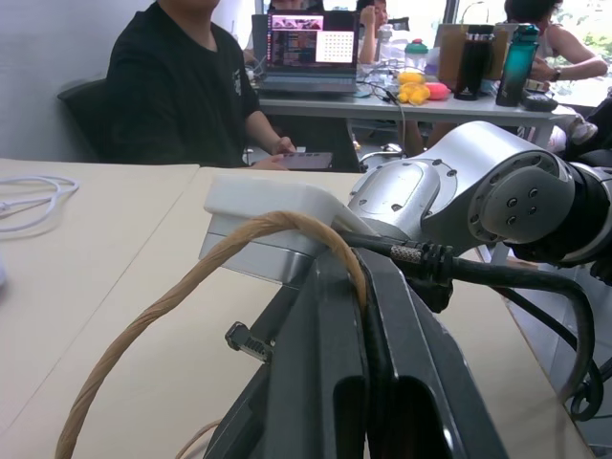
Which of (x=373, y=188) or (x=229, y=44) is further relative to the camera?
(x=229, y=44)

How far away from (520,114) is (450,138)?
97.8cm

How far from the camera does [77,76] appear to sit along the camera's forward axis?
87.1cm

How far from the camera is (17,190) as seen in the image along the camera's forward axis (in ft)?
1.853

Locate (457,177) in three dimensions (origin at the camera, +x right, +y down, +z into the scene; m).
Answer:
(0.083, -0.029, 0.207)

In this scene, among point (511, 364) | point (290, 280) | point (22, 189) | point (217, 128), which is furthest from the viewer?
point (217, 128)

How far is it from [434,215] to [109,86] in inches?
35.11

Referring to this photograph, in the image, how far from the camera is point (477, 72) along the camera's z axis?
3.588 ft

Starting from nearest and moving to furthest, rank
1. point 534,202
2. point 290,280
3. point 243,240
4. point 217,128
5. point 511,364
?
point 243,240 → point 290,280 → point 534,202 → point 511,364 → point 217,128

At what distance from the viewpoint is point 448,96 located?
1.142 metres

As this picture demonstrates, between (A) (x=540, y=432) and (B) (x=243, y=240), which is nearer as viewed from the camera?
(B) (x=243, y=240)

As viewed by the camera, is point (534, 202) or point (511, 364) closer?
point (534, 202)

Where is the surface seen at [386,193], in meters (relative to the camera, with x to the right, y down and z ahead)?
(0.044, -0.020, 0.206)

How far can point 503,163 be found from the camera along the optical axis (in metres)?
0.197

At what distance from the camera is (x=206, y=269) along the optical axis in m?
0.084

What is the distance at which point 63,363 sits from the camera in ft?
1.036

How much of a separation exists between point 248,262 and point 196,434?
197 mm

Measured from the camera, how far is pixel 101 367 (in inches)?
3.69

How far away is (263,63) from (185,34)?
49.5 cm

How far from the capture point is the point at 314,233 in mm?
80

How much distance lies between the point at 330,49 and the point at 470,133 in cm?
112.9

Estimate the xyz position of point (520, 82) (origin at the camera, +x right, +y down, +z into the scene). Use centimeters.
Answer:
(58.7, -40.7, 102.2)

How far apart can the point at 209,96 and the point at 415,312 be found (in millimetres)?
951
